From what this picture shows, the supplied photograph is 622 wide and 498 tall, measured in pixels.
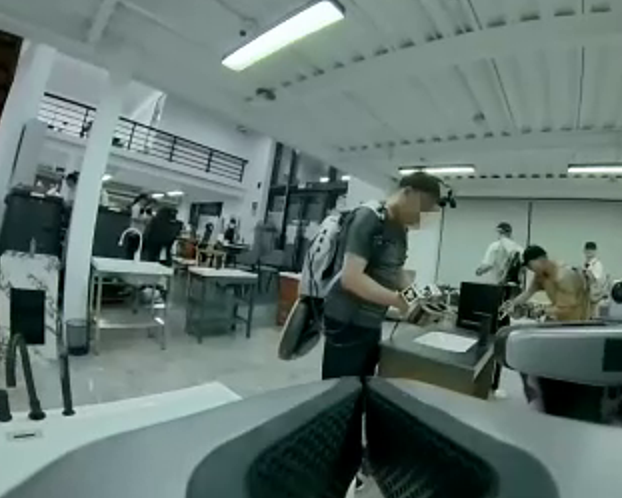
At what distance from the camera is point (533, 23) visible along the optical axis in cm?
138.1

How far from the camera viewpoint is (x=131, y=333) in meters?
3.202

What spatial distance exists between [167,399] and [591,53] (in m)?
3.402

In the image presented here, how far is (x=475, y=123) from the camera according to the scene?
3.116m

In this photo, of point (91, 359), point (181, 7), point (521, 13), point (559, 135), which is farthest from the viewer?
point (559, 135)

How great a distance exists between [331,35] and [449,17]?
956mm

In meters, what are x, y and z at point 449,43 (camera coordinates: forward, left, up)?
(1.831, -1.006, 1.565)

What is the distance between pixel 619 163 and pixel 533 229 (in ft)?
5.927

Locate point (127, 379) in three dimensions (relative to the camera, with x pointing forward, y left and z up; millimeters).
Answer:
(2204, 1481, -1039)

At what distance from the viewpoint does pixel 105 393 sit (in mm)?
1917

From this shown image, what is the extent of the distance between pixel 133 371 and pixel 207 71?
9.948 feet

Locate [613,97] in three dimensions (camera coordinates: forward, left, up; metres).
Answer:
(1.804, -2.822, 1.428)

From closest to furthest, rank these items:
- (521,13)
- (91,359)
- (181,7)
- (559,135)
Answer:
1. (521,13)
2. (181,7)
3. (91,359)
4. (559,135)

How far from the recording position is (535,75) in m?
1.965

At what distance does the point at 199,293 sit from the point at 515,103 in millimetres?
4144

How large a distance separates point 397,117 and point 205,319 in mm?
3369

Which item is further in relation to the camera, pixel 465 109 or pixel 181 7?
pixel 465 109

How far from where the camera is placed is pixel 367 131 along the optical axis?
3.972m

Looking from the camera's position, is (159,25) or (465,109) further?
(465,109)

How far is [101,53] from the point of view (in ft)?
7.743

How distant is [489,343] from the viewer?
1549mm

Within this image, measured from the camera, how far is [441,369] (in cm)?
123.6

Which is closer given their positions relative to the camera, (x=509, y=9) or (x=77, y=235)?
(x=509, y=9)
